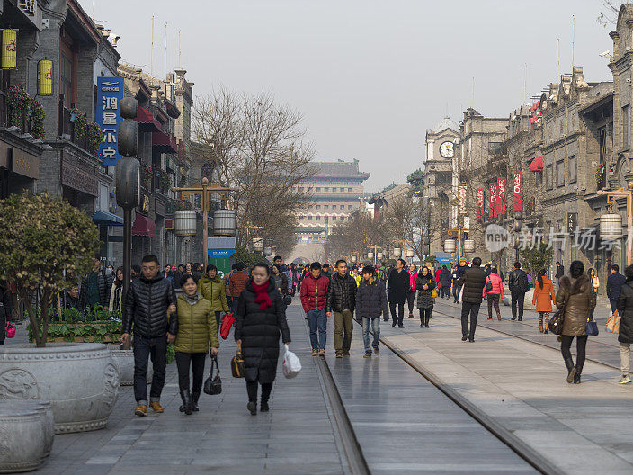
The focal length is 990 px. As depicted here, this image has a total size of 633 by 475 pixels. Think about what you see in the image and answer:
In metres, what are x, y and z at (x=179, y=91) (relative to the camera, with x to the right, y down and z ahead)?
(-10.02, -10.68, 72.21)

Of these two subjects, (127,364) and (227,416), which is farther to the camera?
(127,364)

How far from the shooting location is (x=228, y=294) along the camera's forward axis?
91.4 feet

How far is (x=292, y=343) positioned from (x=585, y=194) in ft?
122

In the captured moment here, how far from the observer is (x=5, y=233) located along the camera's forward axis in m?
9.96

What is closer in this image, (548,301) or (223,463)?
(223,463)

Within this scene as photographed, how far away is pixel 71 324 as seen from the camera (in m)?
14.4

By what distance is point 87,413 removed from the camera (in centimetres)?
975

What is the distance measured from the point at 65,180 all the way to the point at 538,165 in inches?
1669

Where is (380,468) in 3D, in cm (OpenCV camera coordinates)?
(53, 189, 807)

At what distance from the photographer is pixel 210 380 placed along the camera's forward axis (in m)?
11.3

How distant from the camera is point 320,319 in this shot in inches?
727

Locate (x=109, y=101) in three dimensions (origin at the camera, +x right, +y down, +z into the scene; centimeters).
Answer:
(-774, -509, 3691)

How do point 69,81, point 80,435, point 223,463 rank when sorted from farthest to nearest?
point 69,81, point 80,435, point 223,463

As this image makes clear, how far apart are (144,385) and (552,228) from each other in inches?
2100

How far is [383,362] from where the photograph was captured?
17615 mm

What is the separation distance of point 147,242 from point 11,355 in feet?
142

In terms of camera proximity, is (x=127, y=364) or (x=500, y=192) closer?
(x=127, y=364)

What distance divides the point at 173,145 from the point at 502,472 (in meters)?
49.4

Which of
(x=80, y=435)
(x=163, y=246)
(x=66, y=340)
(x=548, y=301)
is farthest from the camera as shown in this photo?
(x=163, y=246)

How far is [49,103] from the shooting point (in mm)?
31135

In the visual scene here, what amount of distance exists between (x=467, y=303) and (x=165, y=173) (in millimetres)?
35875

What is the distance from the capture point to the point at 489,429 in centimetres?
1002
